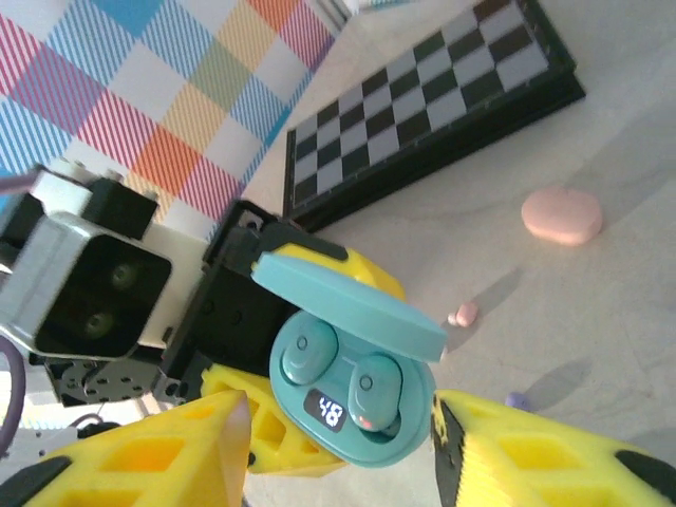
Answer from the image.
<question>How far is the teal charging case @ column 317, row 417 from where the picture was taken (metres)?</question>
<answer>0.130m</answer>
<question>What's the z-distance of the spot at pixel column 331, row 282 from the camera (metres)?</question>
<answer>0.103m</answer>
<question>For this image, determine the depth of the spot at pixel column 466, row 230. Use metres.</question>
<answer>0.410m</answer>
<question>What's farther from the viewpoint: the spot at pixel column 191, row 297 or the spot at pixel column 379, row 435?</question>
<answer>the spot at pixel column 191, row 297</answer>
